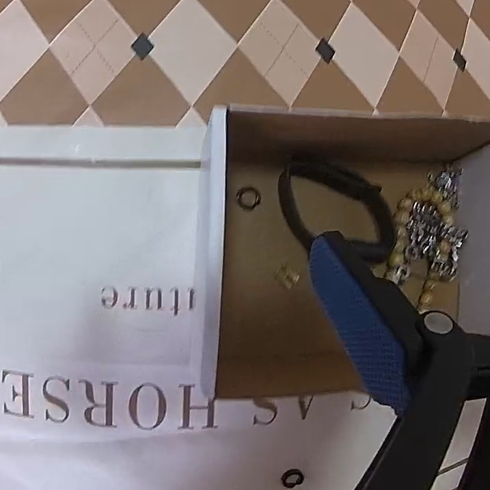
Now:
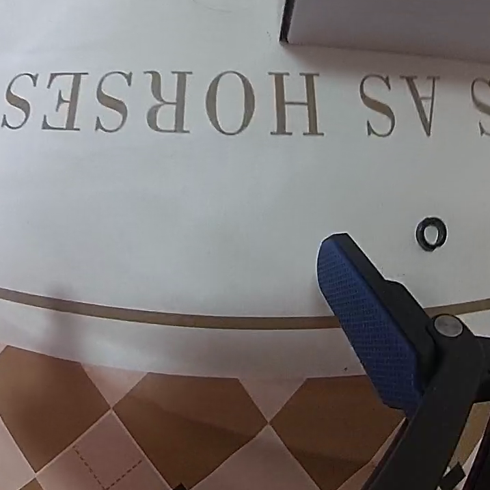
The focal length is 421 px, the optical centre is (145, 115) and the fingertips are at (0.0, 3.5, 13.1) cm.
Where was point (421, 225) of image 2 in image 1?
[285, 474]
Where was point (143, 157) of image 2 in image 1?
[83, 443]
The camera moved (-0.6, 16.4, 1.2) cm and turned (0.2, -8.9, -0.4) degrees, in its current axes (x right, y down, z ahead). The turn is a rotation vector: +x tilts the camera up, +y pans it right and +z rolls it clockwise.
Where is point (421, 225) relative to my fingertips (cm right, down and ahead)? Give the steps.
Match in image 1: (285, 474)
Lens distortion: too large to triangulate
Depth by eye ≈ 13.8 cm
Right of the camera ≈ 11.1 cm
Down from the camera ≈ 4.4 cm
Offset = (right, down, depth) − fingertips = (11.1, 4.4, 13.8) − (0.0, 3.5, 13.1) = (11.1, 0.9, 0.7) cm
Between the fingers? no
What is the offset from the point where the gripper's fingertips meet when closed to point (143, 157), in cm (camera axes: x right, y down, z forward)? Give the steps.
Match in image 1: (83, 443)
Lens distortion: too large to triangulate
Depth by eye ≈ 17.1 cm
Right of the camera = (x − centre x) × depth ÷ focal length = (143 − 145) × 17.1 ÷ 421 = -0.1 cm
Down from the camera = (y − centre y) × depth ÷ focal length = (157 − 115) × 17.1 ÷ 421 = 1.7 cm
Offset = (right, down, depth) − fingertips = (-0.1, 1.7, 17.1) − (0.0, 3.5, 13.1) = (-0.1, -1.8, 4.0) cm
Between the fingers? no
